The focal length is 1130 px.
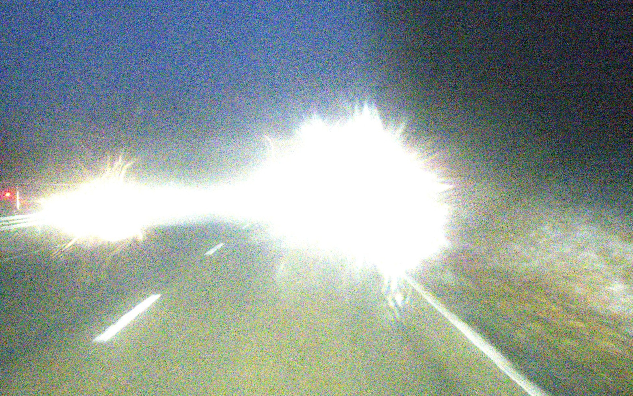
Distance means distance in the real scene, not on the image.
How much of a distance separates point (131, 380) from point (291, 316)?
419 cm

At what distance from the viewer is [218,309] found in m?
13.3

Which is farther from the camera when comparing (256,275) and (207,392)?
(256,275)

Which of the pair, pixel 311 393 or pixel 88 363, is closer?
pixel 311 393

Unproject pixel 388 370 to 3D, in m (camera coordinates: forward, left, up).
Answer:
(9.18, -0.61, -1.42)

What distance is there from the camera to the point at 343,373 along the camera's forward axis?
9043mm

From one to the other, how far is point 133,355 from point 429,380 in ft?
8.48

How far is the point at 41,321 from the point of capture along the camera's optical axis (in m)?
12.2

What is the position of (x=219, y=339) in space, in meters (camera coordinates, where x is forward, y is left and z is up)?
(10.93, 0.92, -1.39)

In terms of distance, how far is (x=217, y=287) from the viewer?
16087 mm

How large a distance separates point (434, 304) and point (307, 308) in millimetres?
1643

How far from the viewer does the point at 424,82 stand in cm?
5182

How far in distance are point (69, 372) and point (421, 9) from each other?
3036 centimetres

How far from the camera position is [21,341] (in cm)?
1058

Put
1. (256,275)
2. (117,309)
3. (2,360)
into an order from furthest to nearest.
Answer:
(256,275) > (117,309) > (2,360)

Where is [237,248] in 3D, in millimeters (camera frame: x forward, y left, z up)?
(24755, 1675, -1192)

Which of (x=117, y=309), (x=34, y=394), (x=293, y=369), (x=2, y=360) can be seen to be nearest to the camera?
(x=34, y=394)

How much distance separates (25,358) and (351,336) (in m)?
3.10

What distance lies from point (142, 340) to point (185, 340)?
42cm

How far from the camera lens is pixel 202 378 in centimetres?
871

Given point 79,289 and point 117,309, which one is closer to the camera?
point 117,309

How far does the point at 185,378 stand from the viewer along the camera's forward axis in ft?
28.7

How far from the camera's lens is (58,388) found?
829cm
